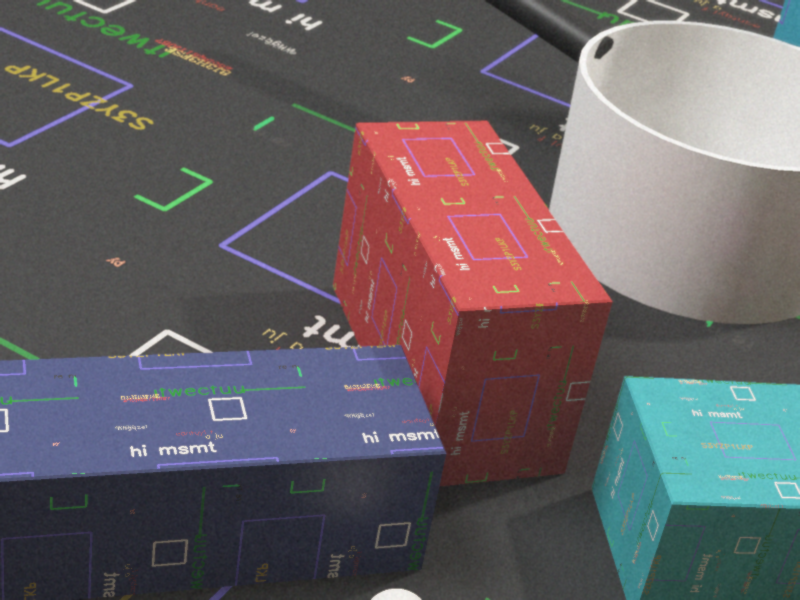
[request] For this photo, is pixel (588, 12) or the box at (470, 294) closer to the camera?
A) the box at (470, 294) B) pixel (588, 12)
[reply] A
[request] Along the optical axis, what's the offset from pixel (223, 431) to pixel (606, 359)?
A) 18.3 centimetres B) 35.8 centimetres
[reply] A
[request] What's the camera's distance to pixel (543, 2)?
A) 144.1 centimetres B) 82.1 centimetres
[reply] B
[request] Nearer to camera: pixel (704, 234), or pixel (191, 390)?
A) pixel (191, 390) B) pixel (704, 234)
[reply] A
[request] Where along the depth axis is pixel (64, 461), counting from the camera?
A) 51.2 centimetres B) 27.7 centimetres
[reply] A
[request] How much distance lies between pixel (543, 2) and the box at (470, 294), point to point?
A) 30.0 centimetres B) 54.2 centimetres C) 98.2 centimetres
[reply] A
